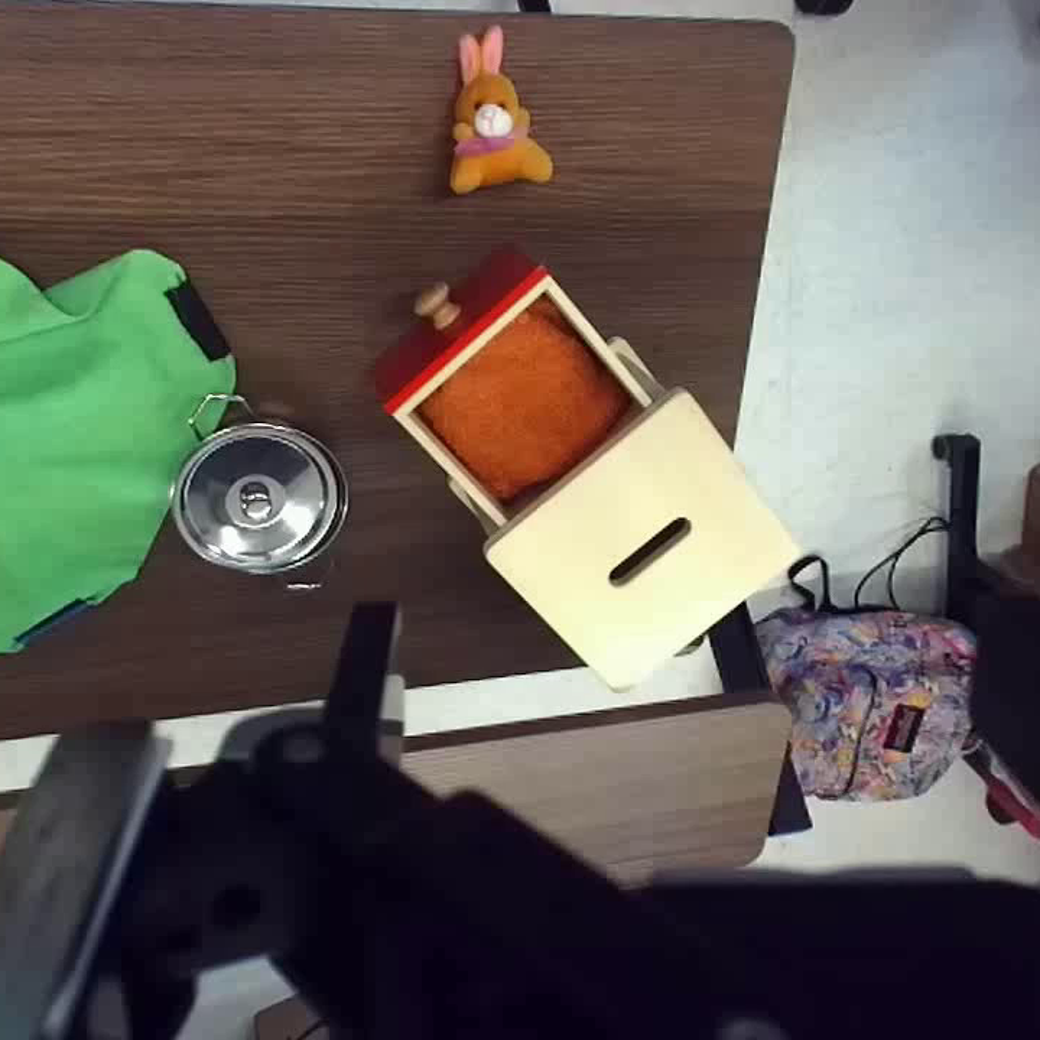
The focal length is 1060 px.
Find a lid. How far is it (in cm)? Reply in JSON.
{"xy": [260, 493], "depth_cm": 64.4}
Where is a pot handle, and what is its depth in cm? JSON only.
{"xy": [215, 399], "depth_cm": 63.3}
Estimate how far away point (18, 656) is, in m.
0.681
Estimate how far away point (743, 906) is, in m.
0.089
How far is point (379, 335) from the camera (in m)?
0.642
